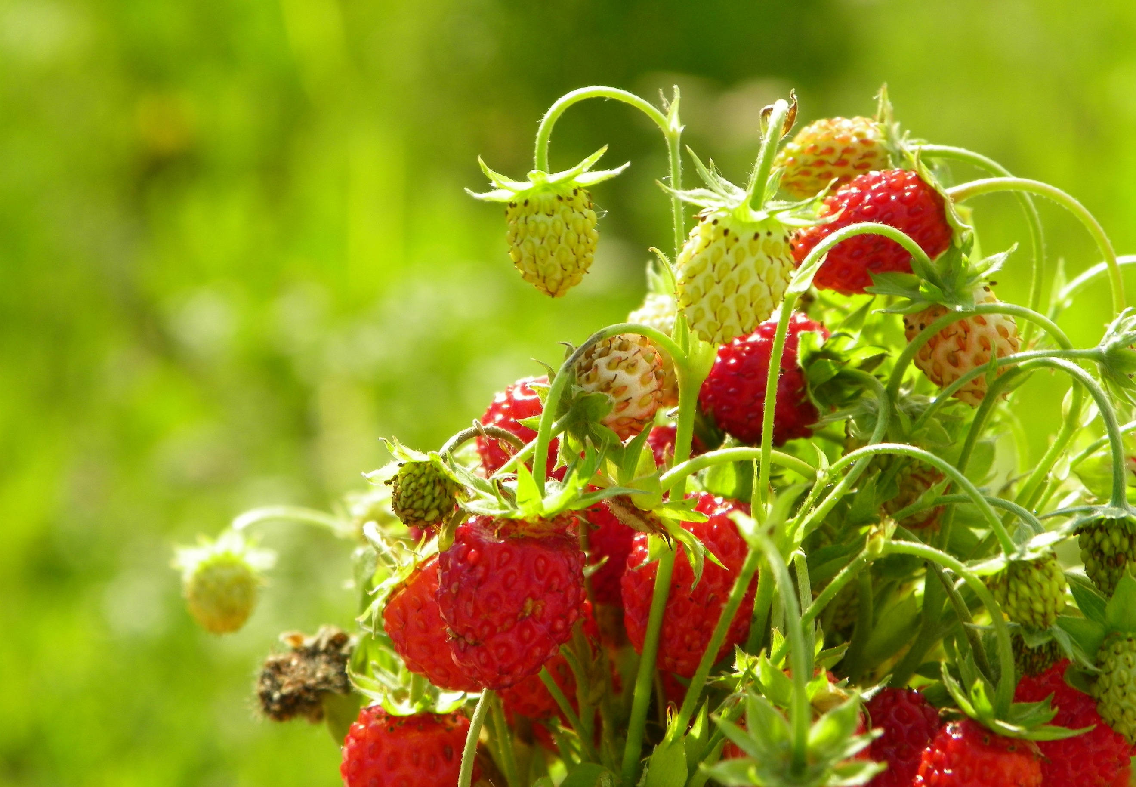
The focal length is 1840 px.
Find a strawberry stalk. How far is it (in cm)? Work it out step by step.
Location: (787, 313)
Endpoints: (758, 496), (862, 221)
Apparent size = √((862 − 758)² + (496 − 221)²) = 294 px
True size ≈ 2.5 cm
Depth = focal length × true size ÷ apparent size = 1840 × 2.5 ÷ 294 = 15.6 cm
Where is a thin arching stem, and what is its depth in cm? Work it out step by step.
Location: (1062, 202)
Endpoints: (983, 180), (1124, 282)
Apparent size = √((1124 − 983)² + (282 − 180)²) = 174 px
True size ≈ 1.7 cm
Depth = focal length × true size ÷ apparent size = 1840 × 1.7 ÷ 174 = 18.0 cm
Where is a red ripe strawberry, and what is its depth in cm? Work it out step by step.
Location: (686, 601)
Endpoints: (659, 667), (730, 501)
Apparent size = √((730 − 659)² + (667 − 501)²) = 181 px
True size ≈ 1.7 cm
Depth = focal length × true size ÷ apparent size = 1840 × 1.7 ÷ 181 = 17.3 cm
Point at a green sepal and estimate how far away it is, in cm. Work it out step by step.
Location: (544, 180)
Endpoints: (466, 192), (629, 165)
Apparent size = √((629 − 466)² + (192 − 165)²) = 165 px
True size ≈ 1.5 cm
Depth = focal length × true size ÷ apparent size = 1840 × 1.5 ÷ 165 = 16.7 cm
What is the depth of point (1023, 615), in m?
0.158
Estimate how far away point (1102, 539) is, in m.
0.162
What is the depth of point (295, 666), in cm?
20.8
